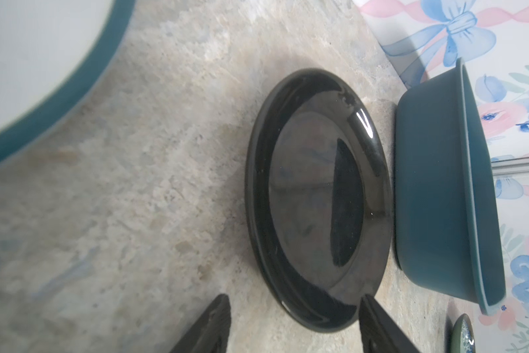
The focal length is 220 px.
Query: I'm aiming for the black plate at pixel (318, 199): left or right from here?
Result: Right for the black plate at pixel (318, 199).
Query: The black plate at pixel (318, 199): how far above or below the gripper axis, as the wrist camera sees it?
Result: 1.1 centimetres up in the wrist view.
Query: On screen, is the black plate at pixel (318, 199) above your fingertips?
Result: Yes.
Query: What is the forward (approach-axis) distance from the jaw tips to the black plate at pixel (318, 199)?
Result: Approximately 6.0 centimetres.
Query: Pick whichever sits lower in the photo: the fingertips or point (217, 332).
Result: In the photo, point (217, 332) appears lower than the fingertips.
